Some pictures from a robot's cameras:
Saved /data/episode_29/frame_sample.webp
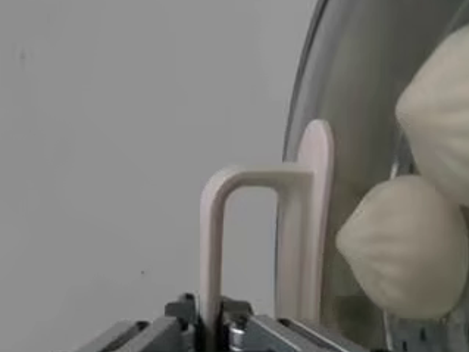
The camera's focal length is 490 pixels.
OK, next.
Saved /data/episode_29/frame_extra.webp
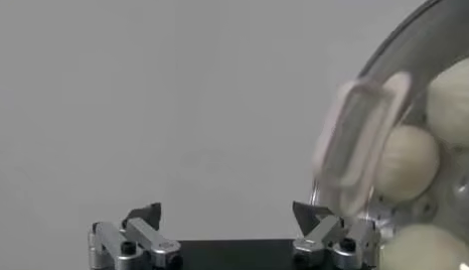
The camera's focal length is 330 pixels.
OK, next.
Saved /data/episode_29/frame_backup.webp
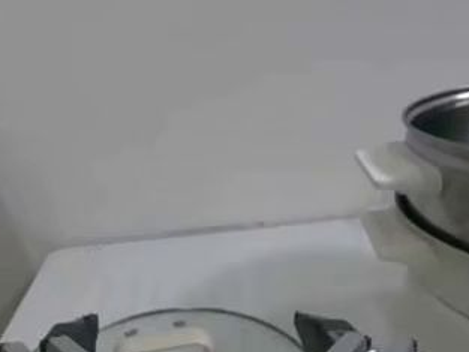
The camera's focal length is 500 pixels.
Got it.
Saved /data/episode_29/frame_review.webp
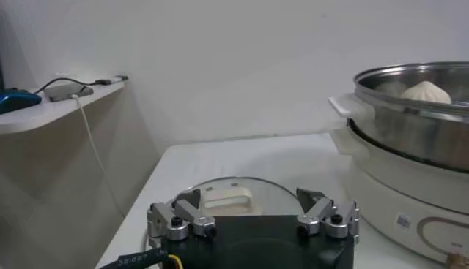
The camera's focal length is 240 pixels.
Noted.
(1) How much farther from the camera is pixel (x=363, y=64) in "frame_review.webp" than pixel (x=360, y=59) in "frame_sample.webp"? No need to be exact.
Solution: 14 inches
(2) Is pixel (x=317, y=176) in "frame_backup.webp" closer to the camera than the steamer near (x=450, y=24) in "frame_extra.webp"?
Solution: No
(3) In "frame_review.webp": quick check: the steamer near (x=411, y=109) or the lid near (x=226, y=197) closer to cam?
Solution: The steamer
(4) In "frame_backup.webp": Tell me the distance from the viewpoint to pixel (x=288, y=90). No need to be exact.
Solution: 28 inches
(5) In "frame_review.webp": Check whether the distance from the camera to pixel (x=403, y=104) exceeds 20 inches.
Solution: No
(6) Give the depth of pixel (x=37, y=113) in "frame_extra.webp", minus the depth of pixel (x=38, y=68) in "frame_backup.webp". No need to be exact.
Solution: -5 inches
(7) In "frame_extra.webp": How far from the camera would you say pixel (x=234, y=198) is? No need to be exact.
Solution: 25 inches
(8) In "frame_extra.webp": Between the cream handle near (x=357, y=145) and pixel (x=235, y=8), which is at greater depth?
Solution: Pixel (x=235, y=8)
